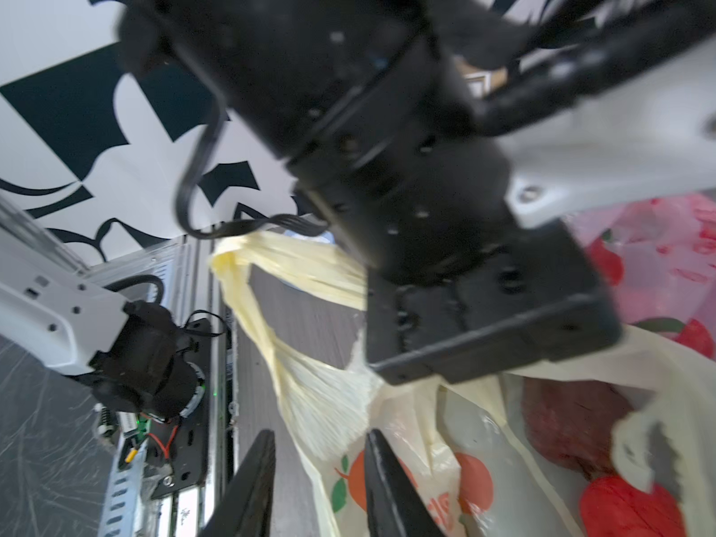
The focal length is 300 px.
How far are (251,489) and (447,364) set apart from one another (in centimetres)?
5.9

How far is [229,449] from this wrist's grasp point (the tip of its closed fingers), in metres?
0.30

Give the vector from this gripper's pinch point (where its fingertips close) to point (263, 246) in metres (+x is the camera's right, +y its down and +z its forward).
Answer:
(-0.038, -0.061, 0.052)

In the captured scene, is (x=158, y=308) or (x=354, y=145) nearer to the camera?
(x=354, y=145)

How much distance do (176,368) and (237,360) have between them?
0.08 metres

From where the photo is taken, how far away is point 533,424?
0.944 ft

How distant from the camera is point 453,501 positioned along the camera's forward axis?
0.27 meters

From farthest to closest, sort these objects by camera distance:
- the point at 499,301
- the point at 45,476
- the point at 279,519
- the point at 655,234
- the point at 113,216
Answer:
the point at 113,216 > the point at 45,476 > the point at 655,234 > the point at 499,301 > the point at 279,519

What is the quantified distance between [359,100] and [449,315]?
6.0cm

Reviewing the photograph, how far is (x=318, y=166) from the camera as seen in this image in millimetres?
79

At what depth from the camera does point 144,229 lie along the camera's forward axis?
1.768 feet

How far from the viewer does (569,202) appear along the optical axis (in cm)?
8.6

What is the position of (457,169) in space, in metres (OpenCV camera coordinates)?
(0.027, -0.025, 0.086)

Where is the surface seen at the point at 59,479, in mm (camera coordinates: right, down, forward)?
(-348, 230, 313)

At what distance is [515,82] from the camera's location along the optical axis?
0.247 feet

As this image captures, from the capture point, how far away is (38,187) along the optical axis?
44.2cm

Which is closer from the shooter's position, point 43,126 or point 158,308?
point 158,308

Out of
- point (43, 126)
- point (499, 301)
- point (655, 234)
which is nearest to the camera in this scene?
point (499, 301)

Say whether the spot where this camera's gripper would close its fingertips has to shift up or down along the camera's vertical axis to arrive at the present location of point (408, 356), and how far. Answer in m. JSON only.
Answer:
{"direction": "up", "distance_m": 0.026}

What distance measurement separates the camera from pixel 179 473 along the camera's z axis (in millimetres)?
303

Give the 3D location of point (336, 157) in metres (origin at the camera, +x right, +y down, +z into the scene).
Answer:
(-0.006, -0.027, 0.078)

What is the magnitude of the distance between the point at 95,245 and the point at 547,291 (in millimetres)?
716

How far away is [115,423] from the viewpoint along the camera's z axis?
0.34m

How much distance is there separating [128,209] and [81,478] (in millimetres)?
393

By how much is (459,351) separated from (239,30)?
91mm

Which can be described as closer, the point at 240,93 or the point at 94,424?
the point at 240,93

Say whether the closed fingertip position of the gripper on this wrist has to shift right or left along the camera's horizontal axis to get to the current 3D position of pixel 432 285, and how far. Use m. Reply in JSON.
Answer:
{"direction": "right", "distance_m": 0.034}
